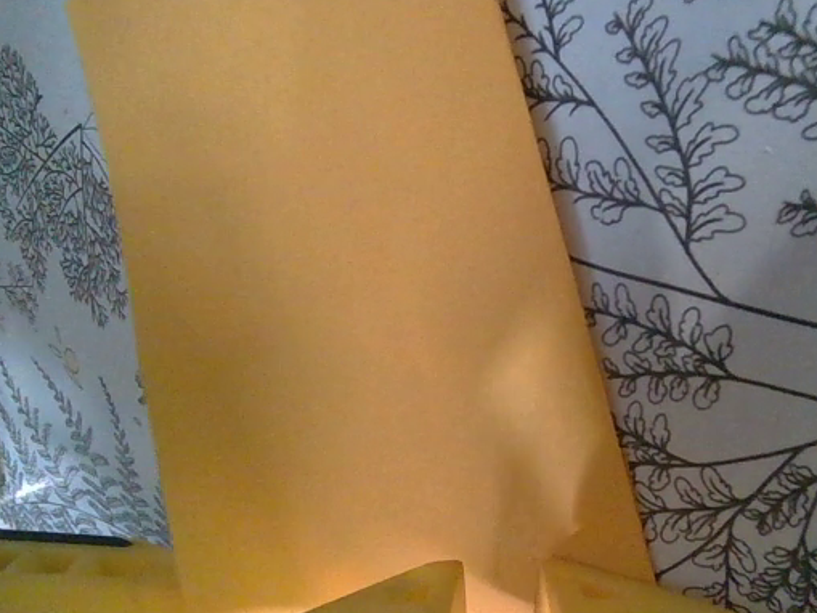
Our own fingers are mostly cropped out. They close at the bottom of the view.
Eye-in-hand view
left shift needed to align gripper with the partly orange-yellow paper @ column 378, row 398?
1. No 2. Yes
2. Yes
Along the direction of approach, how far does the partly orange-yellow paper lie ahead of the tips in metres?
0.018 m
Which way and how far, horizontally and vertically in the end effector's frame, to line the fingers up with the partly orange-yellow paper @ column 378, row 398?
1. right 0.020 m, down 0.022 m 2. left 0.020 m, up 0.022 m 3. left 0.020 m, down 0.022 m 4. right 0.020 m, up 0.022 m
2. left 0.020 m, up 0.022 m
